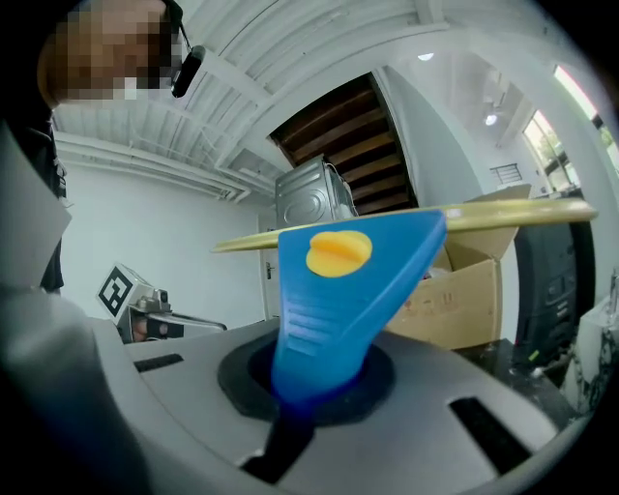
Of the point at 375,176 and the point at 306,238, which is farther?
the point at 375,176

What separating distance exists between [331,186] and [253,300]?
2.205m

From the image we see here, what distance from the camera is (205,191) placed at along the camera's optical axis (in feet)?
6.075

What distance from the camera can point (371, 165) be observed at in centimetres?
155.2

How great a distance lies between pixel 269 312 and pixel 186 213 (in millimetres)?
2134

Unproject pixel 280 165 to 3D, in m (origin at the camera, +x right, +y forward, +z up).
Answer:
(-0.418, 1.863, 1.099)

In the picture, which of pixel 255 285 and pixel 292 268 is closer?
pixel 292 268

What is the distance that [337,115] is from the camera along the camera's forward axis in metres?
1.189

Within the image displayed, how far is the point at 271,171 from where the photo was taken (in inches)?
85.20

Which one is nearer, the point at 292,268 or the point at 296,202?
the point at 292,268

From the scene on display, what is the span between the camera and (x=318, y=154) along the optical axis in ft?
5.130

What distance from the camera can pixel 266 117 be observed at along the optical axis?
3.662ft

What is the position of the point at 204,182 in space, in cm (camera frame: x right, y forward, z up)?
(-147.1, 168.9, 87.5)

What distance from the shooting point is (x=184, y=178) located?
1.562 m

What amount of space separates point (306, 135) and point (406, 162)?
1.201 meters

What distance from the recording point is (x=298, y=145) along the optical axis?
61.76 inches

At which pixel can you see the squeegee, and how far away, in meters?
(338, 291), 0.067 meters

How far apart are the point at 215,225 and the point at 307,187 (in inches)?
69.43
